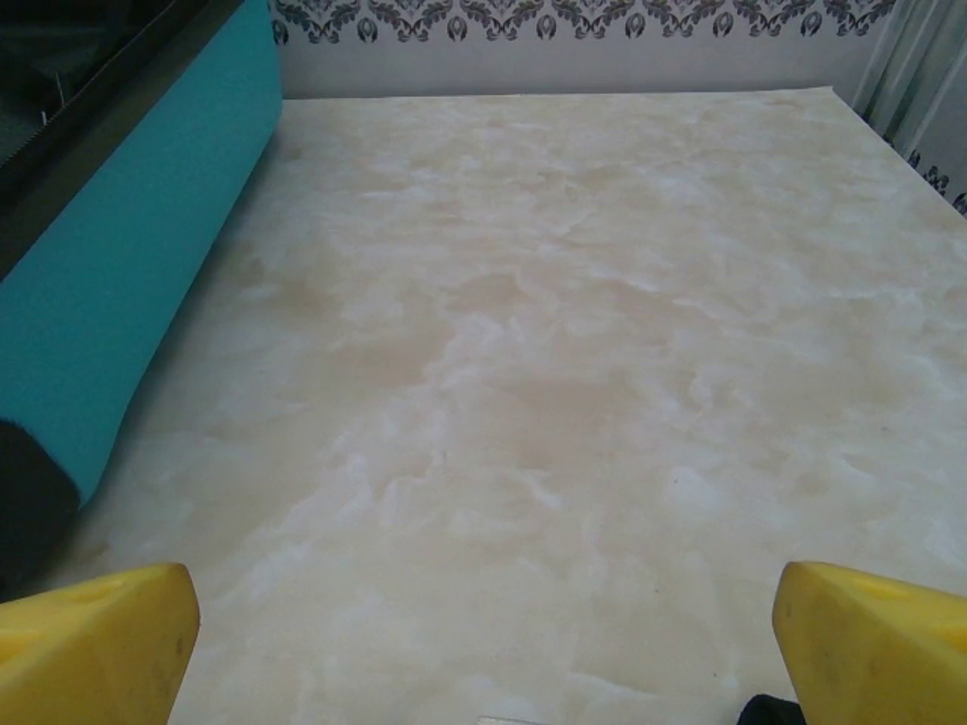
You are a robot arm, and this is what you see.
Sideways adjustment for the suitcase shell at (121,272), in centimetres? Just about 11.7 cm to the left.
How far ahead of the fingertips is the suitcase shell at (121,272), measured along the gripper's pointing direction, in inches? The suitcase shell at (121,272) is 4.6 in ahead.
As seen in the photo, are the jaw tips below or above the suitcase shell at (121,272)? In the photo, the jaw tips are below the suitcase shell at (121,272).
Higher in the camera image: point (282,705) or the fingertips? The fingertips are higher in the camera image.
